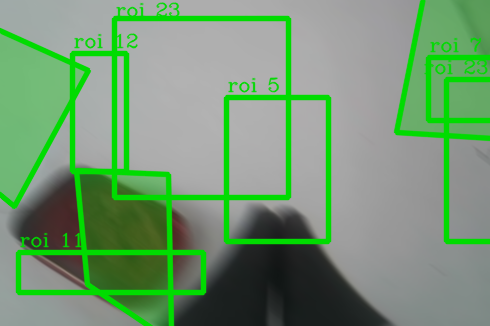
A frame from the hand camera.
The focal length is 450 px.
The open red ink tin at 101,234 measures 86 millimetres across.
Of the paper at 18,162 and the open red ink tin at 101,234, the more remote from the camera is the paper.
